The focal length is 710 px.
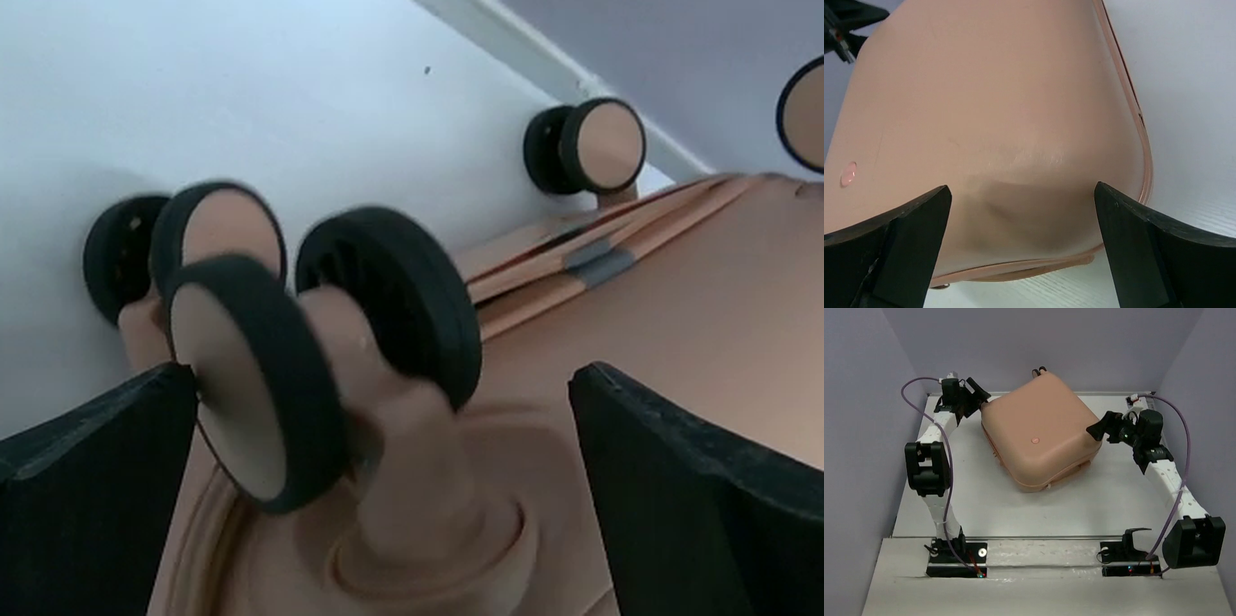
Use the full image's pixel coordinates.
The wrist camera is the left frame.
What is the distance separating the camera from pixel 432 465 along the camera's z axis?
0.139m

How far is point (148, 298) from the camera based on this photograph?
242 mm

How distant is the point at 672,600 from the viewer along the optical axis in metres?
0.095

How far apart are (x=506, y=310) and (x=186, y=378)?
12.6 centimetres

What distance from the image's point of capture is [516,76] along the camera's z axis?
1.377ft

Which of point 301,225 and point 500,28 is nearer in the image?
point 301,225

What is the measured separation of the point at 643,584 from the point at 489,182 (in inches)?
12.50

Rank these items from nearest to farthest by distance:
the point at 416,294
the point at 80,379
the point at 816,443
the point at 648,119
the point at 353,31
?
the point at 416,294 → the point at 816,443 → the point at 80,379 → the point at 353,31 → the point at 648,119

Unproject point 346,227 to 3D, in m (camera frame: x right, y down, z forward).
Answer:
(-0.014, -0.018, 0.153)

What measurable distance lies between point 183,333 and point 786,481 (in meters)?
0.117

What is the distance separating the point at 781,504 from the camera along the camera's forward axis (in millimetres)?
69

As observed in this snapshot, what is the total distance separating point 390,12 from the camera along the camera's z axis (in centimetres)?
35.1

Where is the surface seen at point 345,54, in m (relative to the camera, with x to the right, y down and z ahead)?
(-0.032, -0.122, 0.333)

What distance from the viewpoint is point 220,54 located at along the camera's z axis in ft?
0.951

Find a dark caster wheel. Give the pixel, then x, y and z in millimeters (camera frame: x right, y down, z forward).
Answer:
[263,375], at (-28, 13, 132)

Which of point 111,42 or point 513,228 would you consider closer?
point 111,42

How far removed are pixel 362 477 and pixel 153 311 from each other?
12.6 centimetres

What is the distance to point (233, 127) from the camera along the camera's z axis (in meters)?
0.295
